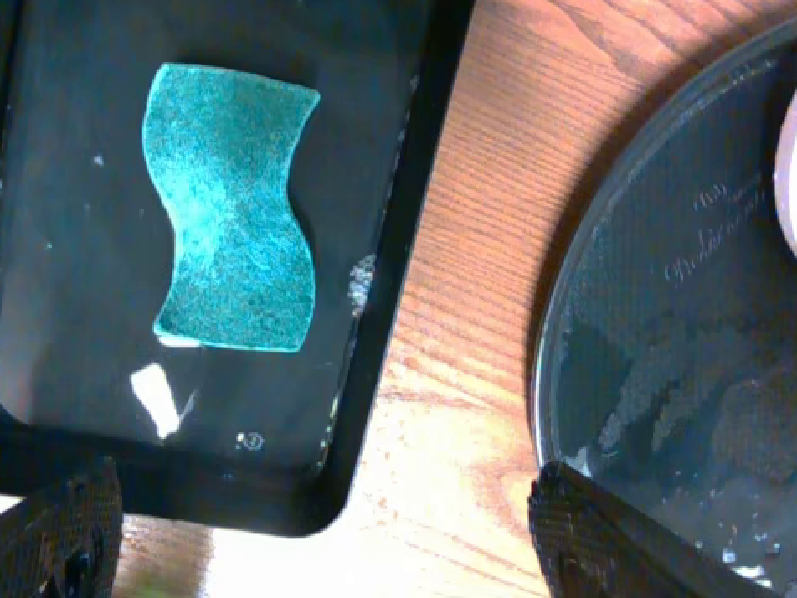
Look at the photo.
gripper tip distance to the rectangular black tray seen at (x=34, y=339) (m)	0.207
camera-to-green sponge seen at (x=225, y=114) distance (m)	0.218
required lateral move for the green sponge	left
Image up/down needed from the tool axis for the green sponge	up
